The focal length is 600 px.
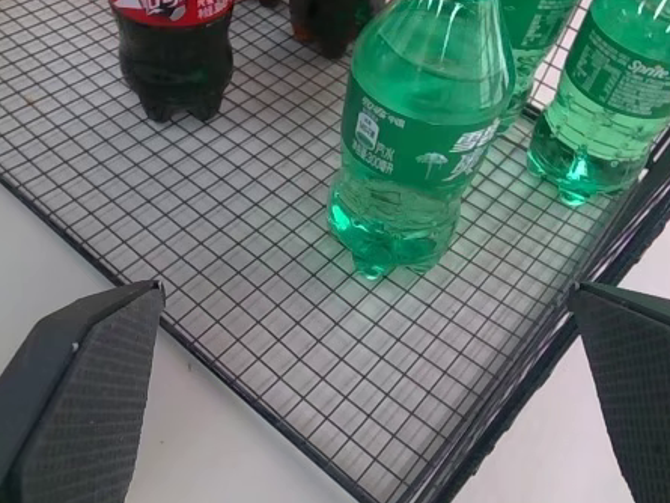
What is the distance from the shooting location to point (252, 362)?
0.260m

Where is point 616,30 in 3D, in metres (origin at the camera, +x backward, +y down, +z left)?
(-0.267, -0.099, -0.126)

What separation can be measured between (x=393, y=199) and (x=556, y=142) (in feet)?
0.403

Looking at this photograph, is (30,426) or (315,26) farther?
(315,26)

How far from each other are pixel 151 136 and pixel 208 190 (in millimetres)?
53

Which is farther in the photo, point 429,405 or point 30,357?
point 429,405

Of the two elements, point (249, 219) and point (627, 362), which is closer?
point (627, 362)

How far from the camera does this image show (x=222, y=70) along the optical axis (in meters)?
0.323

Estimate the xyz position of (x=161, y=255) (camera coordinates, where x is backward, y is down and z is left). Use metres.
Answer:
(-0.288, 0.002, 0.084)

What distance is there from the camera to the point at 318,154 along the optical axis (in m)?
0.347

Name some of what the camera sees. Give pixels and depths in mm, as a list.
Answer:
- green soda bottle [426, 101]: 211 mm

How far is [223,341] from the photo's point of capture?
265 millimetres

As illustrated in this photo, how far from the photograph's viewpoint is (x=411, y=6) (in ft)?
0.669

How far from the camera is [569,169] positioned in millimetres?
328

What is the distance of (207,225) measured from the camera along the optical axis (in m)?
0.304

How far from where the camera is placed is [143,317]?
9.3cm

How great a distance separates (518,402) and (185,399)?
0.152m

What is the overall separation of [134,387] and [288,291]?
0.197m
